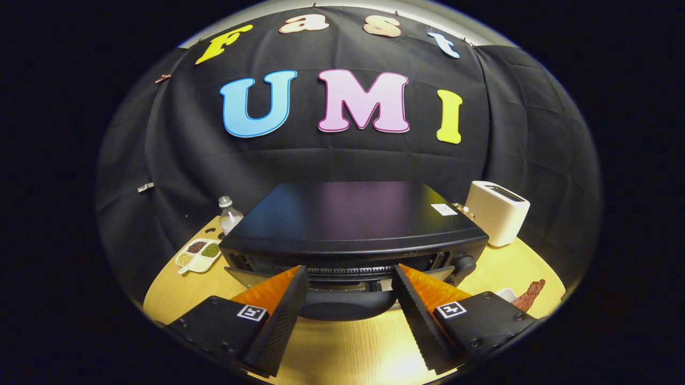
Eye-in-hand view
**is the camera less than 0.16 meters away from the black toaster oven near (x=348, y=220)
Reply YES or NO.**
NO

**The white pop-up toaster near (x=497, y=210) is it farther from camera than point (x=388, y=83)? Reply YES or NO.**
NO

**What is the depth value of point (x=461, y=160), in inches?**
It's about 27.8 inches away.

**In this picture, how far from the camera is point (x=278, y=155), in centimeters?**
Somewhere near 62.2 centimeters.

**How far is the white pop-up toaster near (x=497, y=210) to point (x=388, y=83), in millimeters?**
Close to 651 millimeters.

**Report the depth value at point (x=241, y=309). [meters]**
I'd estimate 0.062 meters.

